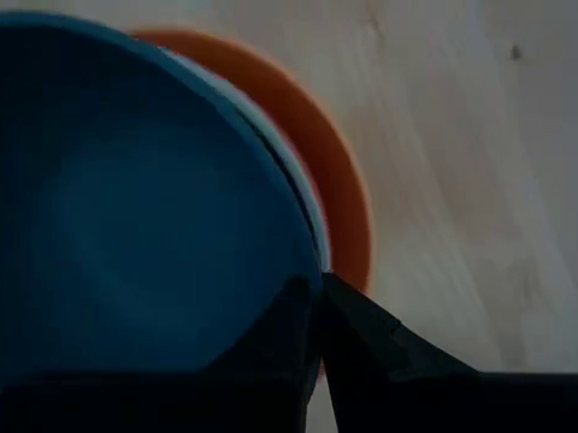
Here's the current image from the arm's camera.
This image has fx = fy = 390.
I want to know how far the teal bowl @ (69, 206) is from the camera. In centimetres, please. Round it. 14 centimetres
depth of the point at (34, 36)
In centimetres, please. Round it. 10 centimetres
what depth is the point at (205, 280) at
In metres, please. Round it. 0.14 metres
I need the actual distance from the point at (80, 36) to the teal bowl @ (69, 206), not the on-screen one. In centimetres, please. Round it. 7 centimetres
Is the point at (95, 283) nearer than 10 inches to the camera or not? Yes
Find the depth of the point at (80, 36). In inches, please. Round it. 4 inches
